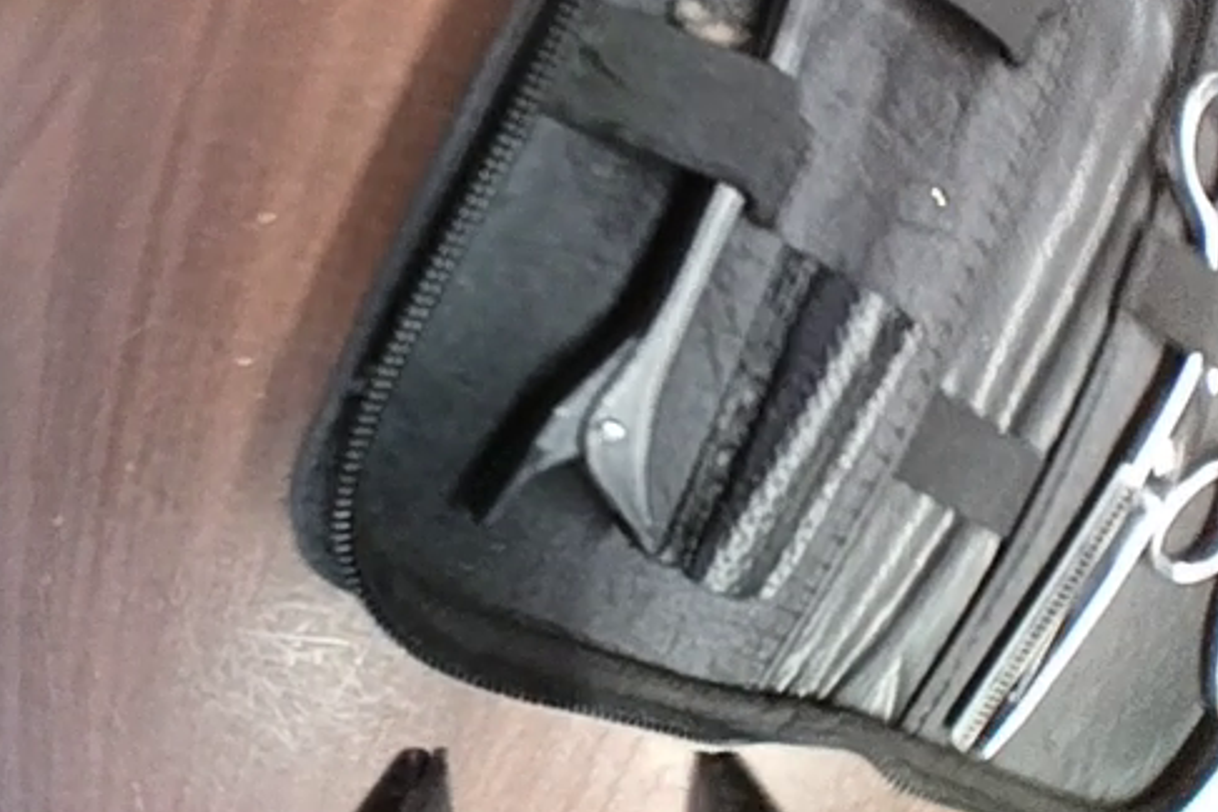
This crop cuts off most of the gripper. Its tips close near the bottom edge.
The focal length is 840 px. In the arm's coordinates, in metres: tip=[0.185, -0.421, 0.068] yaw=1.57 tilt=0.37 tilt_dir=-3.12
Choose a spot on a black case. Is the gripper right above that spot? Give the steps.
Black case: at (966, 171)
Spot straight below the gripper: (571, 634)
Error right in the picture ≈ 0.068 m
Error up in the picture ≈ 0.083 m
Picture right, in the arm's axes = (cos(yaw), sin(yaw)) = (cos(1.57), sin(1.57)) = (0.001, 1.000)
Picture up, in the arm's axes = (-sin(yaw), cos(yaw)) = (-1.000, 0.001)
Move = error right × picture right + error up × picture up = 0.068 × (0.001, 1.000) + 0.083 × (-1.000, 0.001) = (-0.083, 0.068) m
Target = tip + move = (0.185, -0.421) + (-0.083, 0.068) = (0.102, -0.353) m
Distance to move = √((-0.083)² + 0.068²) = 0.107 m
Lined up (within 0.02 m)? 0.107 ≥ 0.02, so no
